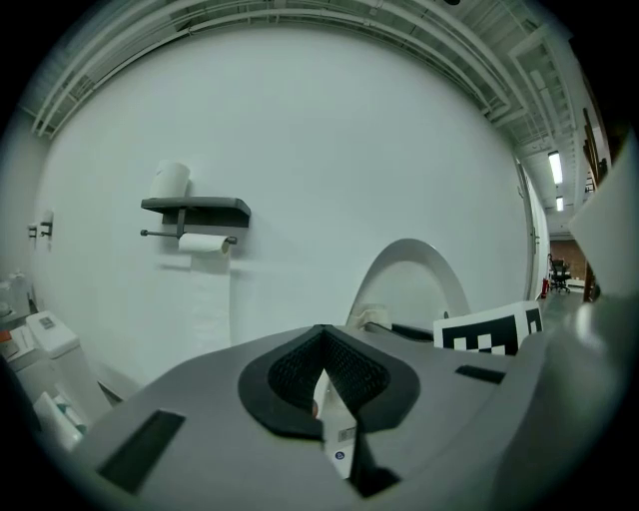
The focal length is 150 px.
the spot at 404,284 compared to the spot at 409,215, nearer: spot at 404,284
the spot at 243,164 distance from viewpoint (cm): 35.8
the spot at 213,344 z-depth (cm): 28.8
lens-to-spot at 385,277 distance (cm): 27.8
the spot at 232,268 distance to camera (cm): 35.6
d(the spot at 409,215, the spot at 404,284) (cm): 28.5
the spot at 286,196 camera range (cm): 38.1
